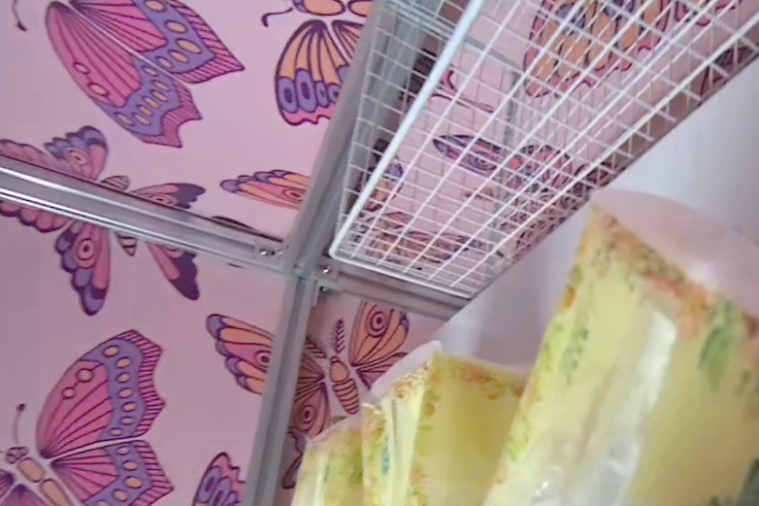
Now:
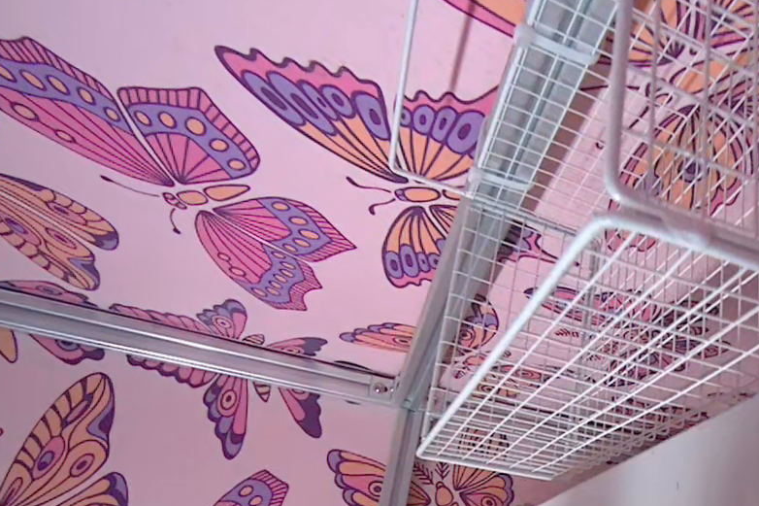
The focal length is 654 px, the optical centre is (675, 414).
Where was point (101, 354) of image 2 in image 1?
out of view
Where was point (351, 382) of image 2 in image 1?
[233, 241]
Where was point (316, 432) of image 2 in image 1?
[193, 294]
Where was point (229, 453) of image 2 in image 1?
[89, 308]
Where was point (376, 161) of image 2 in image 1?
out of view
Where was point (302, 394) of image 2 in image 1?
[175, 251]
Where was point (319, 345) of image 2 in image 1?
[196, 194]
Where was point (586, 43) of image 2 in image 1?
out of view
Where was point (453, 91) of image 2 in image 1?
out of view
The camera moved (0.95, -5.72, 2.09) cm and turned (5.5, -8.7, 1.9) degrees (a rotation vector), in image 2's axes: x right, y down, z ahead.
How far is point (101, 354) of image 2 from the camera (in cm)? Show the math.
In image 1: out of view, so can't triangulate
Depth ≈ 72.8 cm
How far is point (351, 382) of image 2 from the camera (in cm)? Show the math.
In image 1: (233, 241)
Lens distortion: small, but non-square pixels can throw off triangulation
Depth ≈ 81.4 cm
